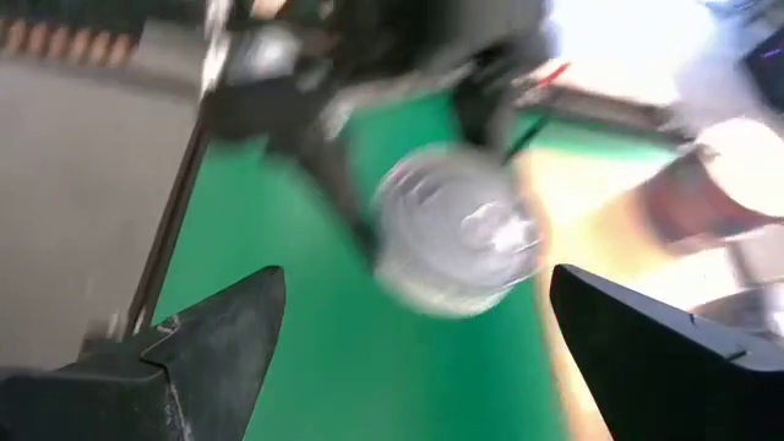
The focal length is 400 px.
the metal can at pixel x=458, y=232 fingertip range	9 cm.
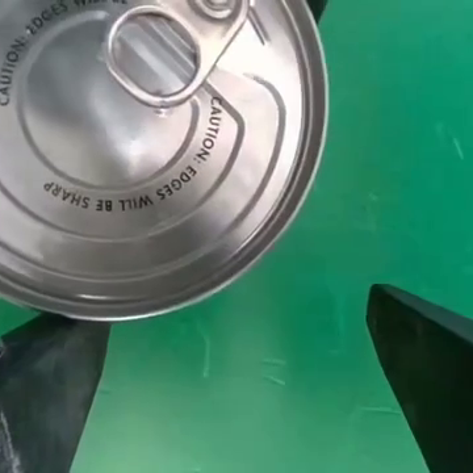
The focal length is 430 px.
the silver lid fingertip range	5 cm.
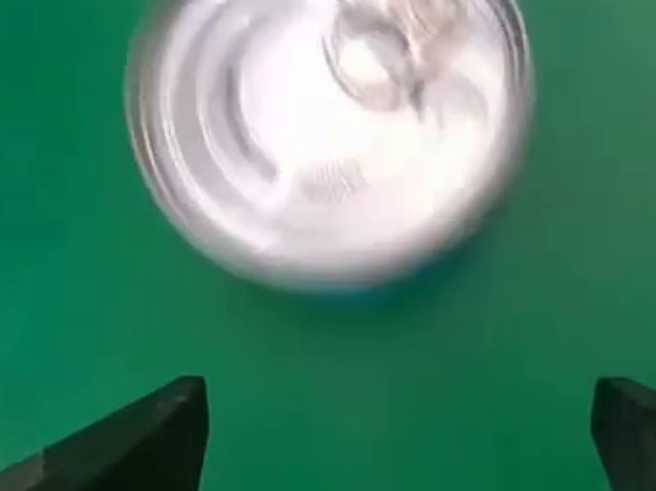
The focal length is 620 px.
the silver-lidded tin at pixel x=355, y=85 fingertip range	6 cm.
